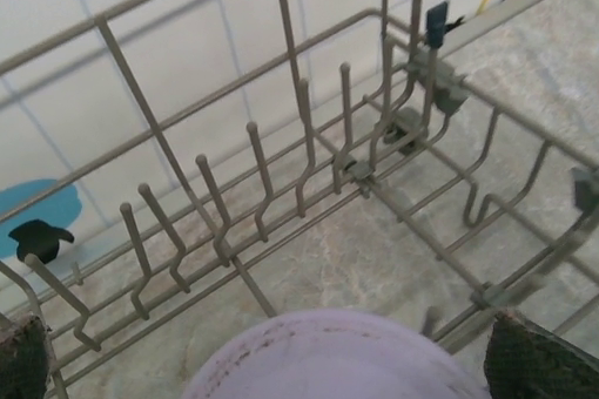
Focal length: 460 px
Question: For alignment with the lilac cup at (340,397), is a left correction of the hand required? Reply YES or NO.
Answer: NO

